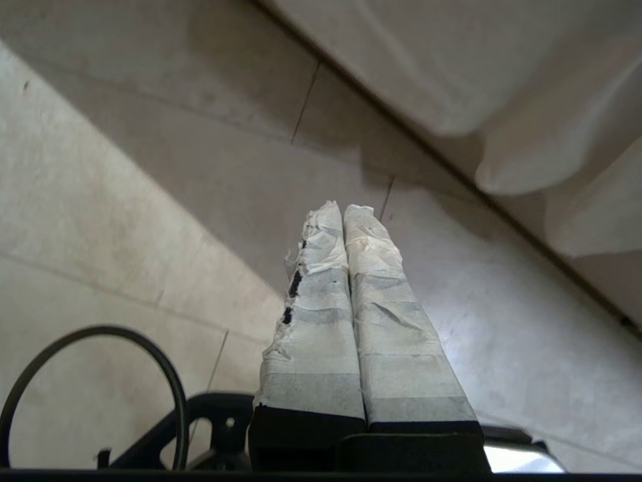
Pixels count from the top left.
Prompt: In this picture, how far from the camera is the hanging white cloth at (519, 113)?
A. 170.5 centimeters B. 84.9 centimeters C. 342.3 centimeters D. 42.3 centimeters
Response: D

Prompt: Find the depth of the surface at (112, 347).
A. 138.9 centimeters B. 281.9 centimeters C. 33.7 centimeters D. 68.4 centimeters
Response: D

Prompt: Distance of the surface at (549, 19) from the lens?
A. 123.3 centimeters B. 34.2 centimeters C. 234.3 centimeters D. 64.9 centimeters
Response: B

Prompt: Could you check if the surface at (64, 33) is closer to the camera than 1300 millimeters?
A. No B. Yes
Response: B

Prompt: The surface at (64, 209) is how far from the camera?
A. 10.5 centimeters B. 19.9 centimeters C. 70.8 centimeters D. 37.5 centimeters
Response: C

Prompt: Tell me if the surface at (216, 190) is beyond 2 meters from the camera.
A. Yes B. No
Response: B

